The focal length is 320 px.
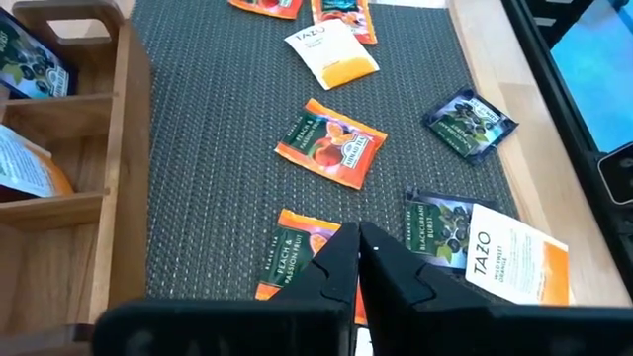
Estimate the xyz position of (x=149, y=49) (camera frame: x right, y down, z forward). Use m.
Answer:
(-0.164, -0.127, 0.308)

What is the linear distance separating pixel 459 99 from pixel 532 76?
0.109 meters

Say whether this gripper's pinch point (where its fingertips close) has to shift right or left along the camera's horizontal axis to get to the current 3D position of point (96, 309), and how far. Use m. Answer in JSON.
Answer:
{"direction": "left", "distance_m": 0.121}

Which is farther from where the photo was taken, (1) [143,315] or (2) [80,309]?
(2) [80,309]

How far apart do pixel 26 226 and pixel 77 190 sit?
3.7cm

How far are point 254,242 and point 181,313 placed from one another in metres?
0.199

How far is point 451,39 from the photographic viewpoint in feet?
1.188

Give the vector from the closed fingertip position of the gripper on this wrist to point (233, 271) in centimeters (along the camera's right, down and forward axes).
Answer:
(-6.8, 4.3, 10.9)

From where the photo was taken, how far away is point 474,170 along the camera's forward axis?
0.279 metres

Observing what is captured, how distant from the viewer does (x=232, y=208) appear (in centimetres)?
24.0

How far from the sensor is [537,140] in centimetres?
30.4

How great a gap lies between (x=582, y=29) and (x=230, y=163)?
7.310ft

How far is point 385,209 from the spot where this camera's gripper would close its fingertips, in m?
0.149

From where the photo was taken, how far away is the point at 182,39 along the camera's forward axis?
0.318 m

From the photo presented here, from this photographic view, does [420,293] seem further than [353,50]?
No

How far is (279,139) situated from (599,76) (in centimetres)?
194.1

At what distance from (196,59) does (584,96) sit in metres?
1.782

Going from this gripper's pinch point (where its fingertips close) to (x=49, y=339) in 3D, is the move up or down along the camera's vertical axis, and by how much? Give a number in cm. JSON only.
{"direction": "down", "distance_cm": 4.9}

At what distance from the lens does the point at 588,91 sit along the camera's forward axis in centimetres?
147.8

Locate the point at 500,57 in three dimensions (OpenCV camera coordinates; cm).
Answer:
(20.5, -13.9, 35.7)

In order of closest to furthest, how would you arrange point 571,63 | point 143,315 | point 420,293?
point 143,315
point 420,293
point 571,63

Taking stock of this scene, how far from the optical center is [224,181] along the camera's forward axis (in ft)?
0.819

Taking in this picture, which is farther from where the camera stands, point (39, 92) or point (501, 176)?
point (501, 176)

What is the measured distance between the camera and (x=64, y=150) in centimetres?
24.0

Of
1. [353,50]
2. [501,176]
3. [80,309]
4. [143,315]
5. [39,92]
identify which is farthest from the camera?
[353,50]

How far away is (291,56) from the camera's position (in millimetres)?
321

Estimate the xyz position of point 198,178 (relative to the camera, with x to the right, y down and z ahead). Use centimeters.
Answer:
(-9.4, -0.2, 24.9)
